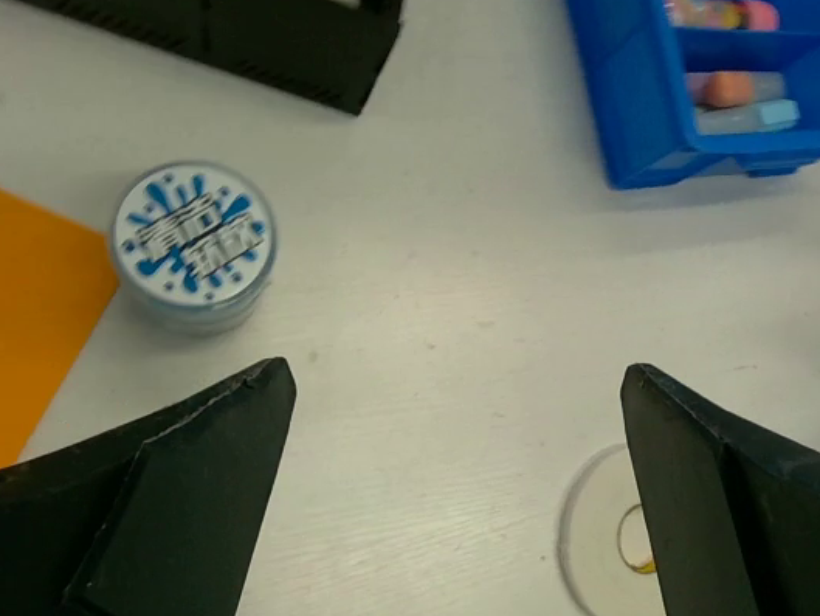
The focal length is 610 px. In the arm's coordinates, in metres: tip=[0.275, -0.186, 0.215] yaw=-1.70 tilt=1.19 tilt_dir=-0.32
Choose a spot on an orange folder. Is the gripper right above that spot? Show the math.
Orange folder: at (51, 295)
Spot straight below the gripper: (316, 423)
Gap right in the picture ~ -0.126 m
Gap up in the picture ~ 0.054 m
Picture right, in the arm's axes = (cos(yaw), sin(yaw)) = (cos(-1.70), sin(-1.70)) = (-0.129, -0.992)
Picture up, in the arm's axes = (-sin(yaw), cos(yaw)) = (0.992, -0.129)
Move = gap right * picture right + gap up * picture up = -0.126 * (-0.129, -0.992) + 0.054 * (0.992, -0.129) = (0.070, 0.118) m
New position = tip + move = (0.275, -0.186) + (0.070, 0.118) = (0.345, -0.068) m
Distance to move = sqrt(0.070**2 + 0.118**2) = 0.137 m
Lined up (within 0.02 m)? 0.137 >= 0.02, so no
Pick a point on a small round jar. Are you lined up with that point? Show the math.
Small round jar: at (194, 238)
Spot straight below the gripper: (316, 423)
Gap right in the picture ~ -0.066 m
Gap up in the picture ~ 0.067 m
Picture right, in the arm's axes = (cos(yaw), sin(yaw)) = (cos(-1.70), sin(-1.70)) = (-0.129, -0.992)
Picture up, in the arm's axes = (-sin(yaw), cos(yaw)) = (0.992, -0.129)
Move = gap right * picture right + gap up * picture up = -0.066 * (-0.129, -0.992) + 0.067 * (0.992, -0.129) = (0.075, 0.057) m
New position = tip + move = (0.275, -0.186) + (0.075, 0.057) = (0.350, -0.129) m
Distance to move = sqrt(0.075**2 + 0.057**2) = 0.094 m
Lined up (within 0.02 m)? 0.094 >= 0.02, so no
